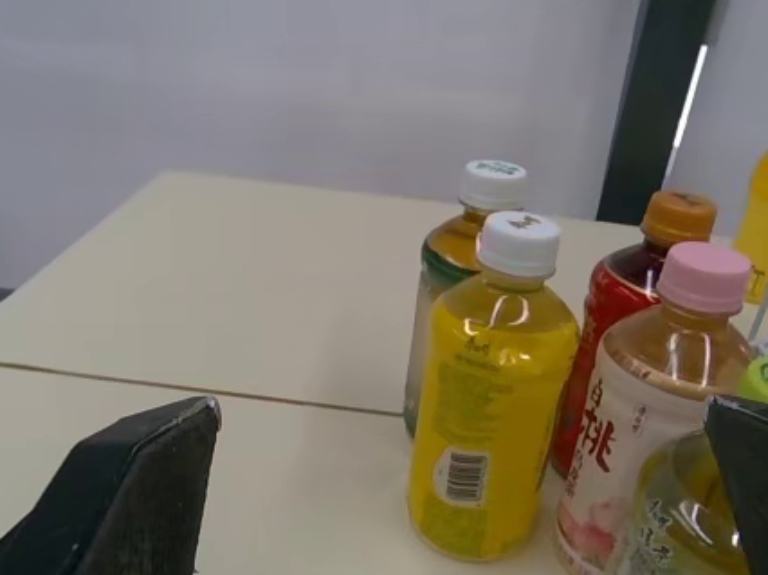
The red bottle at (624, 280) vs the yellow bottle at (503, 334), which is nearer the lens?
The yellow bottle
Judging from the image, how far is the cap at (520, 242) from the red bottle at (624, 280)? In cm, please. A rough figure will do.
9 centimetres
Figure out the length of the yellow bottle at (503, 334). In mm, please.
150 millimetres
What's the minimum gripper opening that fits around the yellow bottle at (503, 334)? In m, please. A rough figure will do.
0.05 metres
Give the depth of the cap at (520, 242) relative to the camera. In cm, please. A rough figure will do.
25 centimetres
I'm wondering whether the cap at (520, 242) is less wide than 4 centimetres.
Yes
